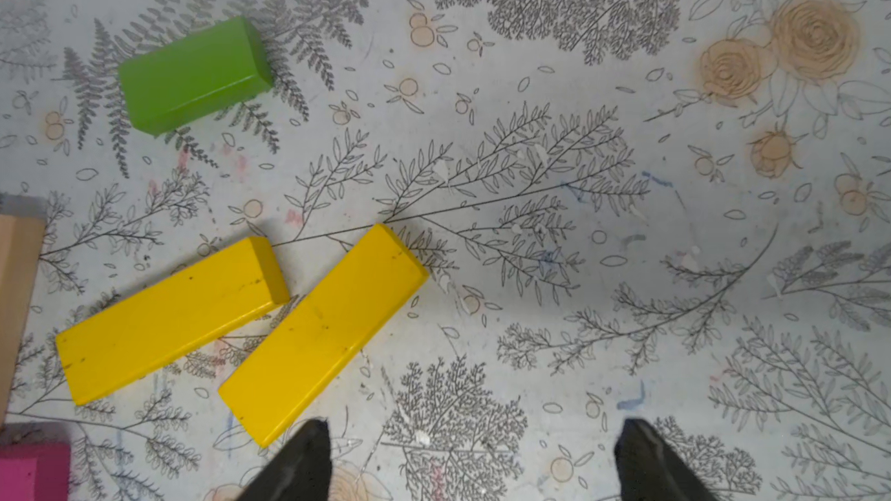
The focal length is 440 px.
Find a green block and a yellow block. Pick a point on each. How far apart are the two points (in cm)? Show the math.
Green block: at (206, 73), depth ≈ 19.6 cm
Yellow block: at (232, 288), depth ≈ 18.5 cm
Offset across the image ≈ 9.0 cm
Depth offset = 19.6 − 18.5 = 1.1 cm
Total distance = √(offset across the image² + depth offset²) = √(9.0² + 1.1²) = 9.1 cm
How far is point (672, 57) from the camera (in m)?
0.201
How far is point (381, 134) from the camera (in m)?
0.203
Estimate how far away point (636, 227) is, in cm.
19.1
